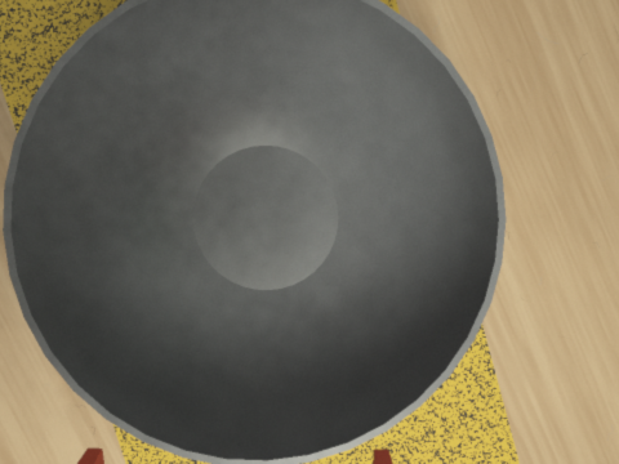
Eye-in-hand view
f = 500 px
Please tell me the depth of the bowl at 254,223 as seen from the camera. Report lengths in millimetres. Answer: 274
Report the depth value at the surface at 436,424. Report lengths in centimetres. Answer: 29.2
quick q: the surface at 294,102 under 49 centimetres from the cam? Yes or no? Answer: Yes
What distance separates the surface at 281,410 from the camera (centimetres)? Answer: 23.4
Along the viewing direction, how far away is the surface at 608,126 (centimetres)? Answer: 28.8
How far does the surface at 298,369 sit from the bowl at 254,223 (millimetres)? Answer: 81
